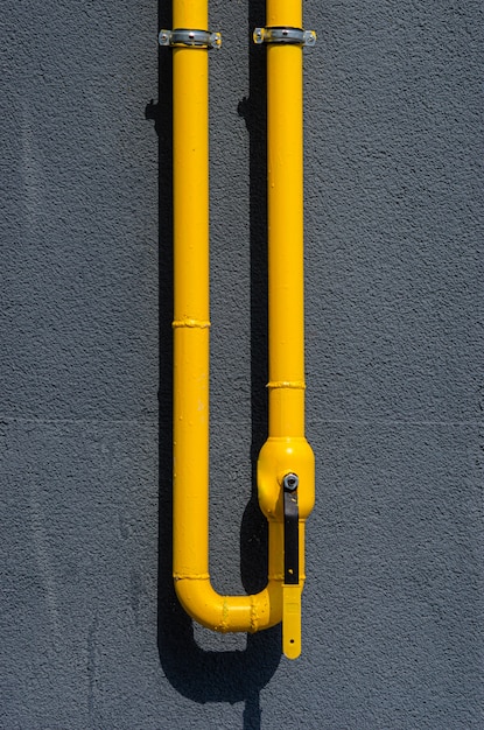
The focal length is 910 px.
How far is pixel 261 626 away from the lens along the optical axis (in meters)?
2.36

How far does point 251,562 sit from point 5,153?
4.28 ft

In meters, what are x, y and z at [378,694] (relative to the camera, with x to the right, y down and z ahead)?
(0.37, 0.90, 2.49)

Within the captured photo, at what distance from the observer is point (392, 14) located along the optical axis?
2580 mm

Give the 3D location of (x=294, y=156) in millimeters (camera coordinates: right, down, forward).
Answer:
(137, -545, 2385)

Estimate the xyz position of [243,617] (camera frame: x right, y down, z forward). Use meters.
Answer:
(0.00, 0.65, 2.35)

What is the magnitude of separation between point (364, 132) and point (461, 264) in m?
0.46

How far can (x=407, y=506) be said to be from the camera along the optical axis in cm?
252

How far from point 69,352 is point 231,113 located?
31.5 inches

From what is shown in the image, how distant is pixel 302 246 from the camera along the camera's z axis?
243cm

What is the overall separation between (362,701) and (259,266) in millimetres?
1223

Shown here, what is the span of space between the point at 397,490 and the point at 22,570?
1.04 m

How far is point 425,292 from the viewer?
8.40 ft

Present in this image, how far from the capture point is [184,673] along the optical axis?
2457 millimetres

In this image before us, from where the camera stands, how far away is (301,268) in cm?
240

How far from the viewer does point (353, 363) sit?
2535mm

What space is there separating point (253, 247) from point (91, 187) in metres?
0.48

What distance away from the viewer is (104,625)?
2447mm
